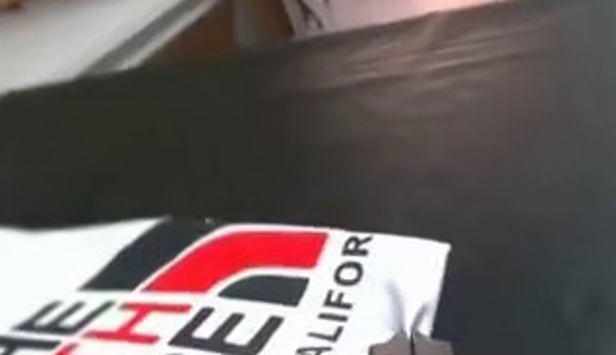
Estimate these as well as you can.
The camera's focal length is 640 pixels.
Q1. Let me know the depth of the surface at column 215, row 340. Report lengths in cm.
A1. Maybe 23.4 cm.

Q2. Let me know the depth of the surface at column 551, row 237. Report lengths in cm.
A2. Maybe 24.9 cm.

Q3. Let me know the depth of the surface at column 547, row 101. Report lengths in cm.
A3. Maybe 33.7 cm.

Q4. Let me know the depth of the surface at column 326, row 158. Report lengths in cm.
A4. Maybe 37.3 cm.

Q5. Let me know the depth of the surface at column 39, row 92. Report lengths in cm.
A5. Maybe 71.6 cm.

